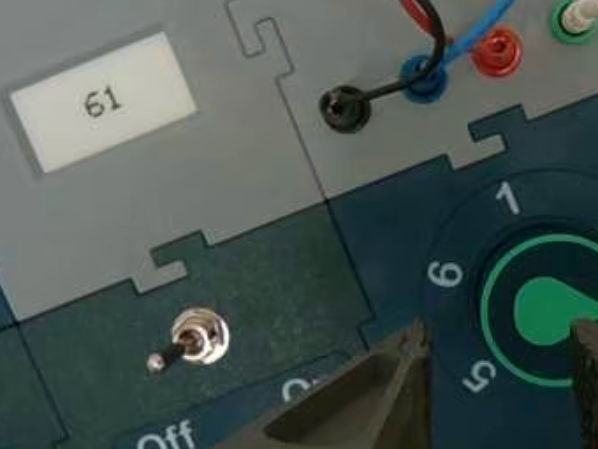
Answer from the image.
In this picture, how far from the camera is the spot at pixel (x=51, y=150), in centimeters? 23.6
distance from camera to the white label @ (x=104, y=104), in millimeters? 232
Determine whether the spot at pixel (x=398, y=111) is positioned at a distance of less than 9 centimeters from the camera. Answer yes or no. no
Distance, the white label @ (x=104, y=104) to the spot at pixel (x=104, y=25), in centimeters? 2.2
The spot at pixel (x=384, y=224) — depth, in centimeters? 21.9
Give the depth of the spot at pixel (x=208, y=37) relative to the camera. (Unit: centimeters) 22.4
